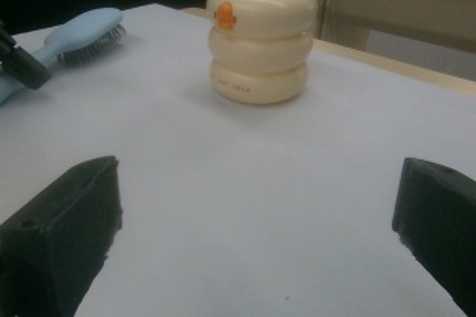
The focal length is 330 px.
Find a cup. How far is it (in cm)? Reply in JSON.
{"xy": [260, 9], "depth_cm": 27.8}
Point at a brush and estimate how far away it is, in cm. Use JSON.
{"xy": [92, 31], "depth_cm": 41.4}
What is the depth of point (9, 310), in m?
0.06
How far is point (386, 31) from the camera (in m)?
1.60
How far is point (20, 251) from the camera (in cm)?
6.0
